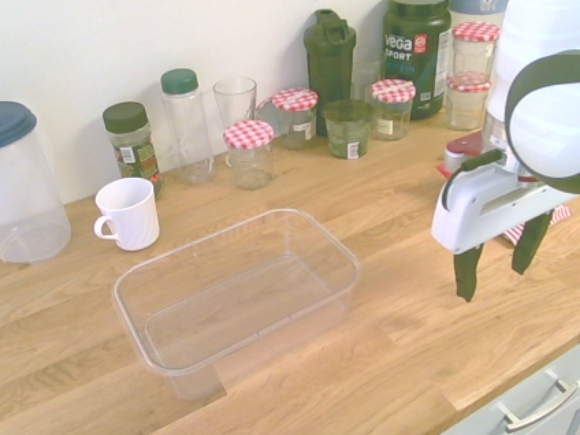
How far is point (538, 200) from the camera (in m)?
0.57
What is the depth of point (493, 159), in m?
0.51
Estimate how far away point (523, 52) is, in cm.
45.7
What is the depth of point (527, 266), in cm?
64.3
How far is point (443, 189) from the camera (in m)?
0.51
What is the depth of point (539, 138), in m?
0.37
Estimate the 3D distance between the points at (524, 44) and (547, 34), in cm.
2.0
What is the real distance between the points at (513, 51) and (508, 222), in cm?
17.8
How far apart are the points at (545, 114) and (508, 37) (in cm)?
13.2
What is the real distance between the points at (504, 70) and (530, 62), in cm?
2.7
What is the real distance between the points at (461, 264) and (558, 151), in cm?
25.0
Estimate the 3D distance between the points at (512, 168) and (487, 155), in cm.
2.7
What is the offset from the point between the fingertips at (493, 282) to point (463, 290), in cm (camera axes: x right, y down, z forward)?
-4.3, 0.6, -2.3
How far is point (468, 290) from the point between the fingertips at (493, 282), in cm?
5.3
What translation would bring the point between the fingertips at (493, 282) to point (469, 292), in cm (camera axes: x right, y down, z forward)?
-3.9, 0.6, -3.5
